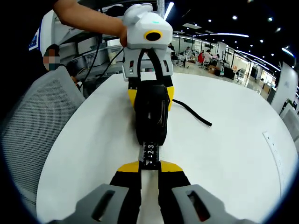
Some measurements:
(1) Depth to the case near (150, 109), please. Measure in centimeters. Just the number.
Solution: 12.5
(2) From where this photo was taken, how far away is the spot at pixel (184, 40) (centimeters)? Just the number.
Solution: 425.0
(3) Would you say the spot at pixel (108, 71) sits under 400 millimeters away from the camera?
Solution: No
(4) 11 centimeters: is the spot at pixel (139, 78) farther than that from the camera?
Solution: Yes
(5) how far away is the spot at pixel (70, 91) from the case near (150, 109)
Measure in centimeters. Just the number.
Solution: 28.8
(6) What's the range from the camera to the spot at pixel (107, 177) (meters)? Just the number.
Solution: 0.111
